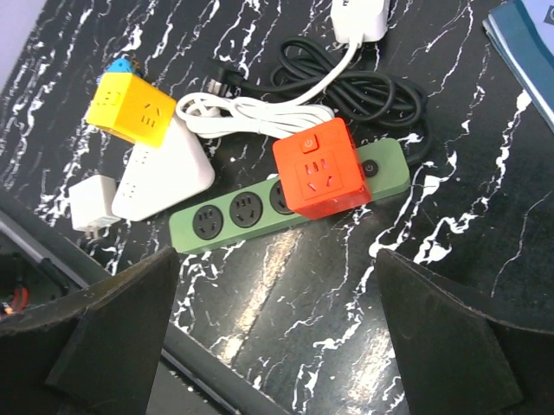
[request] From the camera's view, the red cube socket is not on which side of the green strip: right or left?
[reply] Left
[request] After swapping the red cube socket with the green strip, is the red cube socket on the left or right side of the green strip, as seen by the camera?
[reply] Left
